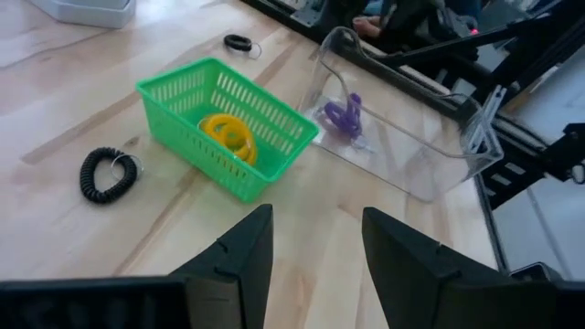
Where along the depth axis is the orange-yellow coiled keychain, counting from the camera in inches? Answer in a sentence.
I'd say 13.0 inches.
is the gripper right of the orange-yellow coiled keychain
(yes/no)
yes
